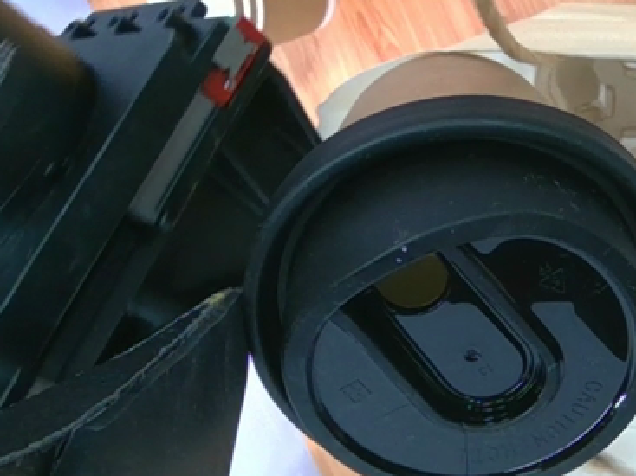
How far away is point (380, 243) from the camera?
0.122 m

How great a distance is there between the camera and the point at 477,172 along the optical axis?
4.90 inches

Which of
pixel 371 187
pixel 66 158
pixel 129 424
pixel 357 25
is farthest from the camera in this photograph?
pixel 357 25

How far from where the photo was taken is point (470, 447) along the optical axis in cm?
14.6

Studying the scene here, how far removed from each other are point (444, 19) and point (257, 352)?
439 mm

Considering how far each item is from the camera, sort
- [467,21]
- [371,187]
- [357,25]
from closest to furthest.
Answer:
1. [371,187]
2. [467,21]
3. [357,25]

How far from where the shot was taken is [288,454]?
0.819m

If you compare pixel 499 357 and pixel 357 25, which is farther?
pixel 357 25

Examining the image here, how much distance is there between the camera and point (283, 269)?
14.2 cm

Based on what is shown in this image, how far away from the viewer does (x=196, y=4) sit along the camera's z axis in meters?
0.169

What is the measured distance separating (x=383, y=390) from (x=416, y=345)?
0.035ft

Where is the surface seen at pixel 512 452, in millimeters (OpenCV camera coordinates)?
(39, 43, 146)

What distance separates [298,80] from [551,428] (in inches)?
21.58

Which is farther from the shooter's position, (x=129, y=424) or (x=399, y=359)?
(x=399, y=359)

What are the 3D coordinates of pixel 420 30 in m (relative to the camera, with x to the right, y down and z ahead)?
(0.077, -0.155, 0.552)

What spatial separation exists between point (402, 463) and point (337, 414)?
1.8cm

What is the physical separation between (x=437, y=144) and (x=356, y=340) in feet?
0.124

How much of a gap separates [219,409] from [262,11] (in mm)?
442

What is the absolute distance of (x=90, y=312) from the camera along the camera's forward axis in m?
0.157

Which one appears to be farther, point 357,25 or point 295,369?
point 357,25

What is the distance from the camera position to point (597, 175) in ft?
0.425

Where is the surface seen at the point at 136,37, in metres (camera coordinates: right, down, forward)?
(-0.037, -0.042, 0.165)

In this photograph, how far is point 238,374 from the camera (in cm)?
14.5
